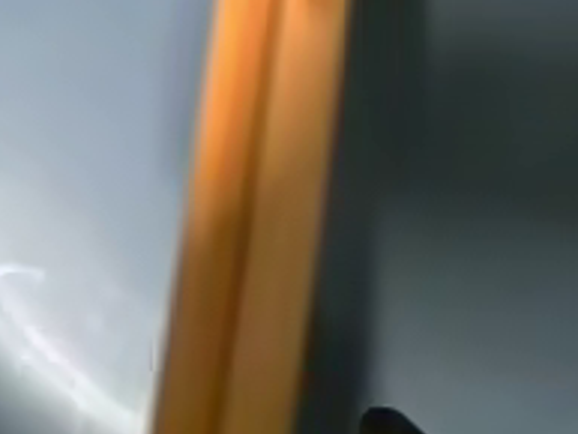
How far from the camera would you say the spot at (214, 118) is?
10.6 centimetres
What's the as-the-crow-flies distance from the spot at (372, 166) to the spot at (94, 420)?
5.5 centimetres
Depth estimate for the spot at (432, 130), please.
13.5 centimetres
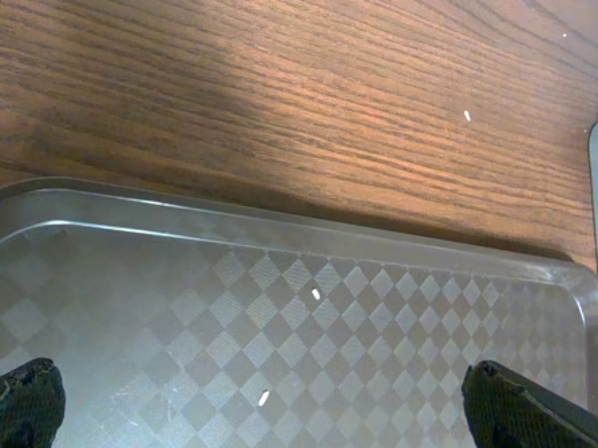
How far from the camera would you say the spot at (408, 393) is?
24.2 centimetres
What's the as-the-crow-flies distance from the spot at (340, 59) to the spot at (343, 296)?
13.0 centimetres
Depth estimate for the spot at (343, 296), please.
22.7 centimetres
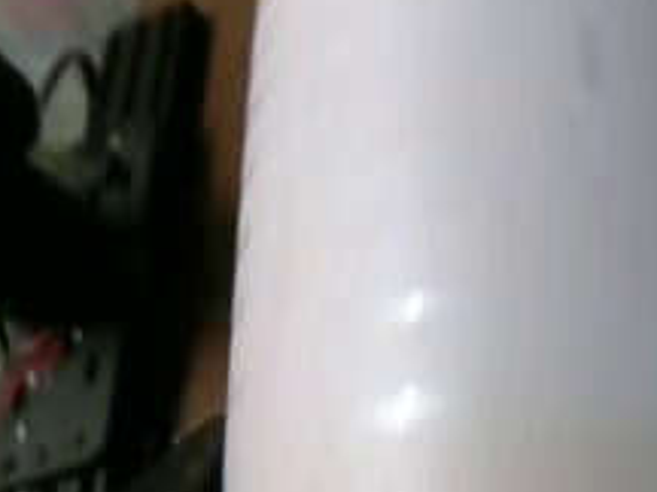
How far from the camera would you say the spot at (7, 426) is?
49.2 centimetres
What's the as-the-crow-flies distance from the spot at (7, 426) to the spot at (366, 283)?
44.8 centimetres
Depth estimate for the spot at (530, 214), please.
6.8 centimetres
